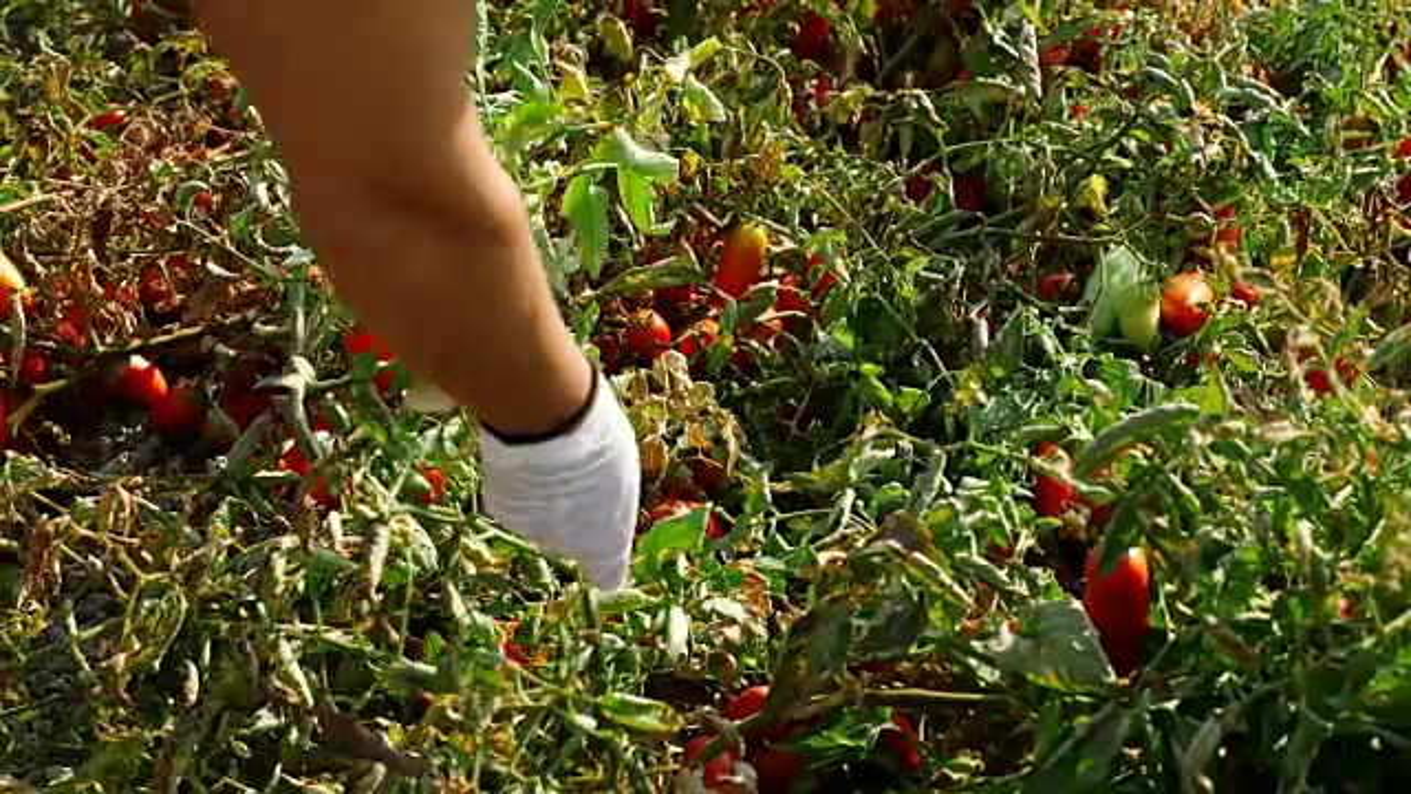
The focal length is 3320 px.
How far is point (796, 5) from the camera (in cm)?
293.8
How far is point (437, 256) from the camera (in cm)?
188.6
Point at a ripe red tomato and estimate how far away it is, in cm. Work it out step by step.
Pixel: (1118, 607)
Opposite edges: (1125, 673), (1127, 550)
Apparent size = √((1127 - 1125)² + (673 - 550)²) = 123 px
Actual size ≈ 7.2 cm
Distance = focal length × actual size / apparent size = 3320 × 7.2 / 123 = 194.3 cm
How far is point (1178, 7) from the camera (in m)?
2.890
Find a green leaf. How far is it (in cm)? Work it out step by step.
Pixel: (1054, 647)
Opposite edges: (999, 634), (1110, 664)
Apparent size = √((1110 - 999)² + (664 - 634)²) = 115 px
Actual size ≈ 6.4 cm
Distance = focal length × actual size / apparent size = 3320 × 6.4 / 115 = 184.8 cm
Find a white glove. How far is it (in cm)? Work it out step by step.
Pixel: (572, 490)
Opposite edges: (550, 440), (618, 587)
Apparent size = √((618 - 550)² + (587 - 440)²) = 162 px
Actual size ≈ 10.3 cm
Distance = focal length × actual size / apparent size = 3320 × 10.3 / 162 = 211.1 cm
